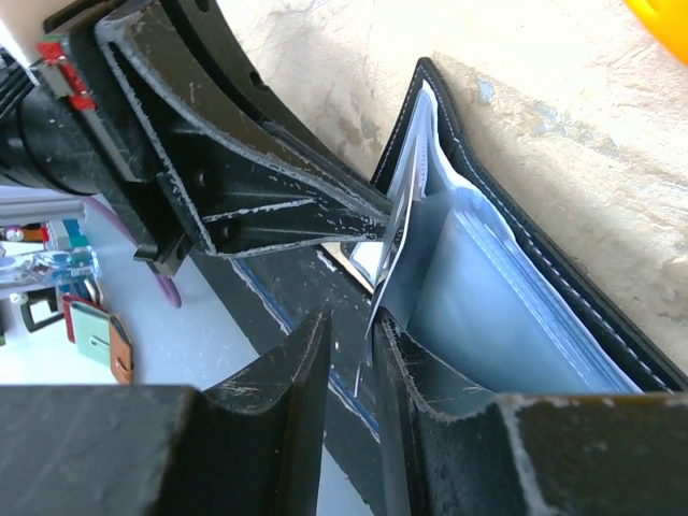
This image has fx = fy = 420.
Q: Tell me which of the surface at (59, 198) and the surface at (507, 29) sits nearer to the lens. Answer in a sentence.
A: Weighing the surface at (59, 198) against the surface at (507, 29) for camera distance, the nearer is the surface at (507, 29).
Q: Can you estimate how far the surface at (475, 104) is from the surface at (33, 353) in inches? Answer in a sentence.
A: The distance separating the surface at (33, 353) and the surface at (475, 104) is roughly 124 inches.
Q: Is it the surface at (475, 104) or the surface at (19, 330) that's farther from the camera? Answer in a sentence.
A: Depth comparison of the surface at (475, 104) and the surface at (19, 330): the farther is the surface at (19, 330).
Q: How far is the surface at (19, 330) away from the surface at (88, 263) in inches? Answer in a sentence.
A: The vector from the surface at (19, 330) to the surface at (88, 263) has a length of 100 inches.
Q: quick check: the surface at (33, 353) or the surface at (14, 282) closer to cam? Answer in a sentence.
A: When the surface at (33, 353) and the surface at (14, 282) are compared by distance to the camera, the closer is the surface at (14, 282).
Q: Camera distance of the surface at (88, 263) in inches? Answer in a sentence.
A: The image puts the surface at (88, 263) at a depth of 27 inches.
